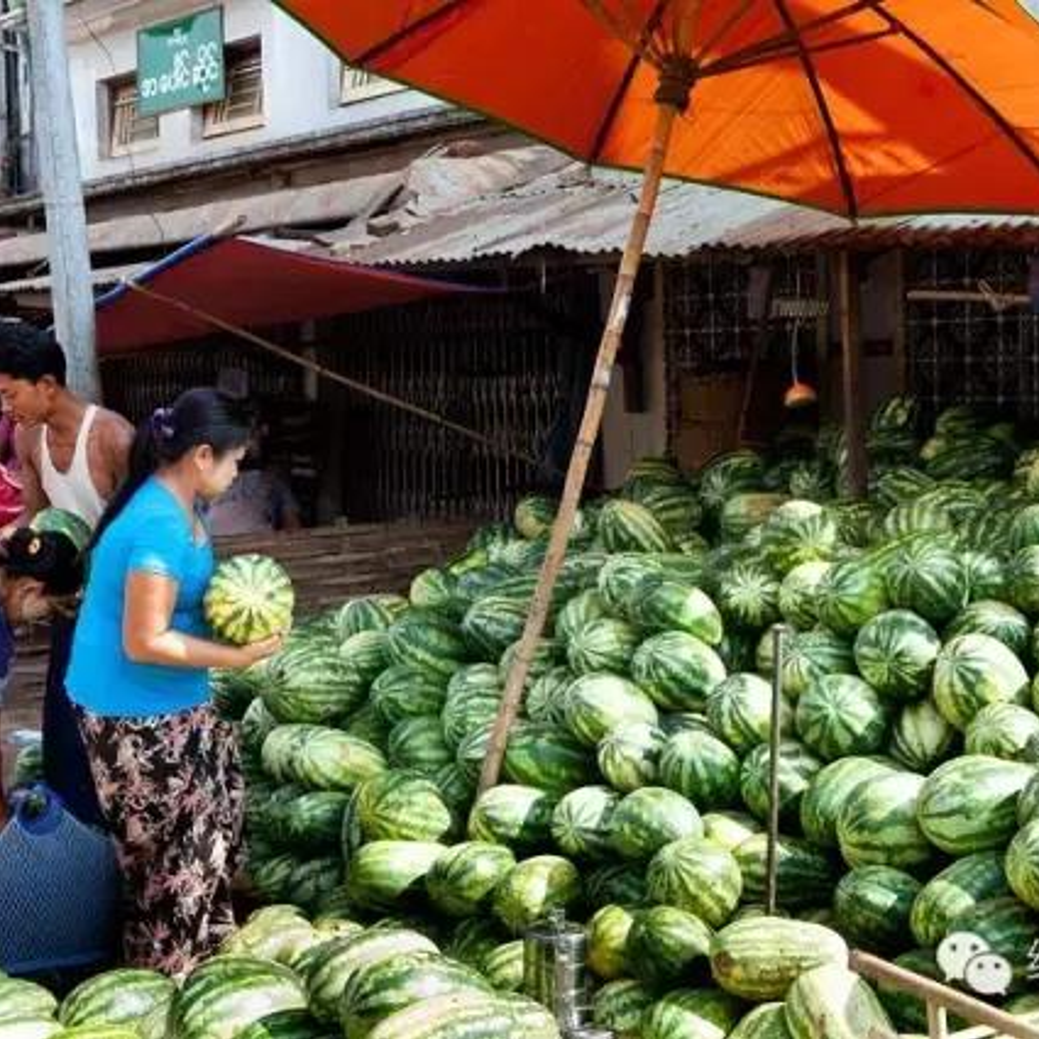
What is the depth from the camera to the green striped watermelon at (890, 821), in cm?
431.6
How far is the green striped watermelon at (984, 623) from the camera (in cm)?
491.0
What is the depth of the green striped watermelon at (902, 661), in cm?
485.9
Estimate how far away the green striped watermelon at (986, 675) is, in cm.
468.0
